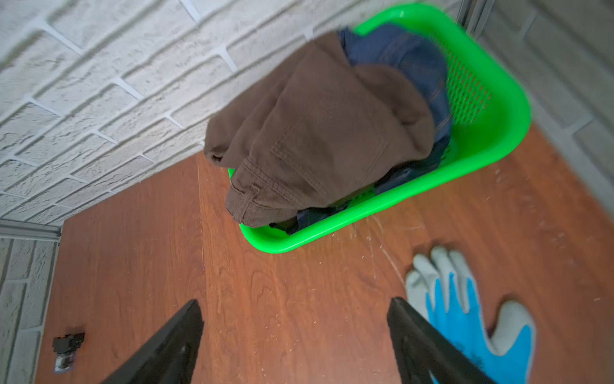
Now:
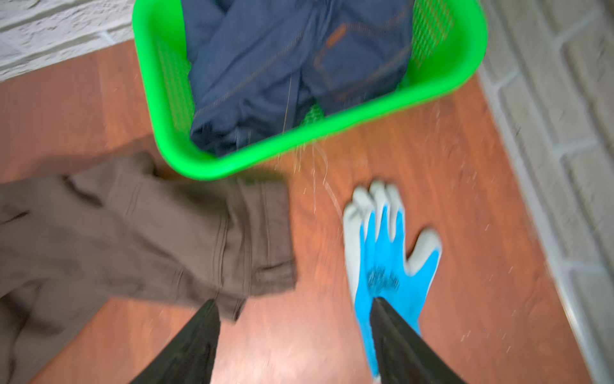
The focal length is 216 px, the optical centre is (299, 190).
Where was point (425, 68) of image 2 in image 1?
[471, 134]
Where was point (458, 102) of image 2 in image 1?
[518, 158]
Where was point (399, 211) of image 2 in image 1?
[469, 280]
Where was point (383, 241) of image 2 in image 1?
[455, 314]
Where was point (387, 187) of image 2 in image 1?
[450, 253]
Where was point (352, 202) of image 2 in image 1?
[413, 269]
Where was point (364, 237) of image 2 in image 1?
[432, 308]
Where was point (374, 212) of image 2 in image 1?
[439, 281]
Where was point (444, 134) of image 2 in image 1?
[509, 191]
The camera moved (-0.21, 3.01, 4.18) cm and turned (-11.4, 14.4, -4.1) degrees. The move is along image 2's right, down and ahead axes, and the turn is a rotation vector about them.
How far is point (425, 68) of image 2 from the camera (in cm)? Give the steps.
Same point in image 1: (471, 134)
Lens distortion: small, but non-square pixels can throw off triangulation
Depth ≈ 27.7 cm
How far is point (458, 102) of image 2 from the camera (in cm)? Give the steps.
Same point in image 1: (518, 158)
Lens distortion: small, but non-square pixels can throw off triangulation
Depth ≈ 31.5 cm
